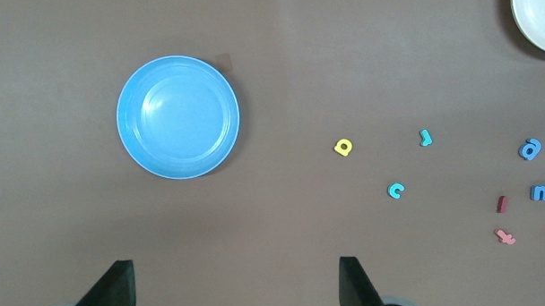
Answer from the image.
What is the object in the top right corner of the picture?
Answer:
It is part of a round white dish or plate.
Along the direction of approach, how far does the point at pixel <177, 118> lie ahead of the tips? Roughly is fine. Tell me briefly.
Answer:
417 mm forward.
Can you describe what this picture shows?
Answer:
It shows a plain grey-brown surface seen from above, with a round blue plate, part of a white dish, several small colourful pieces that look like letters, and two dark gripper fingers at the bottom edge.
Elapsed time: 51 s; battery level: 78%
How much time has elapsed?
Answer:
51 s
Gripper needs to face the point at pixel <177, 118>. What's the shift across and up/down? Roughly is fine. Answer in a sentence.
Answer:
Shift 129 mm left and 54 mm up.
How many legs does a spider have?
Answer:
Eight legs
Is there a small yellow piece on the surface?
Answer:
Yes, there is a small yellow piece on the surface.
